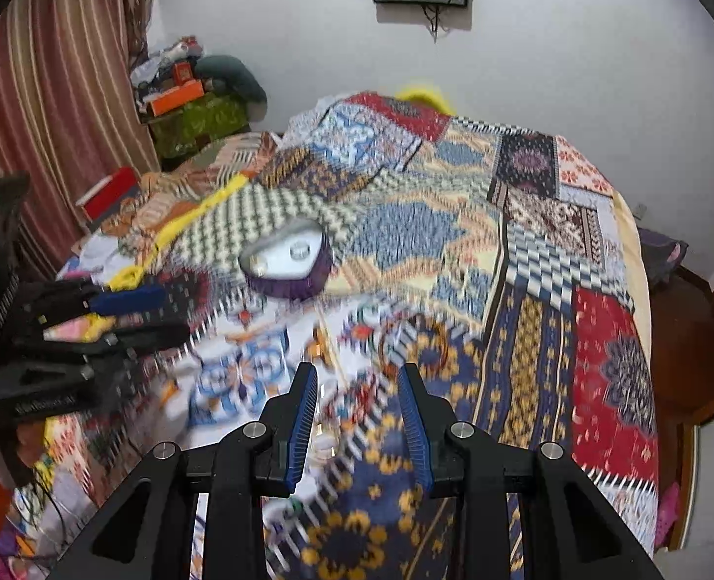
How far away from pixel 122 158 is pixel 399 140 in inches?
65.99

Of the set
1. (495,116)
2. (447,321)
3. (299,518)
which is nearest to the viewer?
(299,518)

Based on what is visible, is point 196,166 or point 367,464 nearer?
point 367,464

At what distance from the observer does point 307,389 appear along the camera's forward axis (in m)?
0.099

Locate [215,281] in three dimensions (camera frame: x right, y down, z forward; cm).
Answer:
(-16.4, -1.1, 32.5)

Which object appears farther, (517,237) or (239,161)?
(239,161)

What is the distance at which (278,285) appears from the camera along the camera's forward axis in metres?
0.289

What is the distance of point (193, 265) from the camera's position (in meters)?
0.357

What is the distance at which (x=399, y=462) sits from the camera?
152 millimetres

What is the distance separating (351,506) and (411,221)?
30.4 cm

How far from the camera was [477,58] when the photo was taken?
933 mm

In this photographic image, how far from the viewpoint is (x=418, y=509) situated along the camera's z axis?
125 millimetres

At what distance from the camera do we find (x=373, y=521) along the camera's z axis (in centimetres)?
12.0

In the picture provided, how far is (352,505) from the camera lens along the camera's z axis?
130 mm

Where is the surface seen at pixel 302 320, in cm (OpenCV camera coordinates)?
(-4.5, 2.5, 24.6)

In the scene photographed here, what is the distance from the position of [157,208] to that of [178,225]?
15.92 inches

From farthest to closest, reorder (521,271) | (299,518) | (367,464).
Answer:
(521,271)
(367,464)
(299,518)

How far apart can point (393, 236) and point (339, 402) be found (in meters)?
0.203

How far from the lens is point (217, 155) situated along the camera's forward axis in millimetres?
996

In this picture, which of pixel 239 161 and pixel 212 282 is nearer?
pixel 212 282

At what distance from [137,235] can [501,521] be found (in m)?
0.927

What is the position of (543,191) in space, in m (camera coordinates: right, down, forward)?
(0.373, -0.200, 0.501)

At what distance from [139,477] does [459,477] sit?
7.9 cm
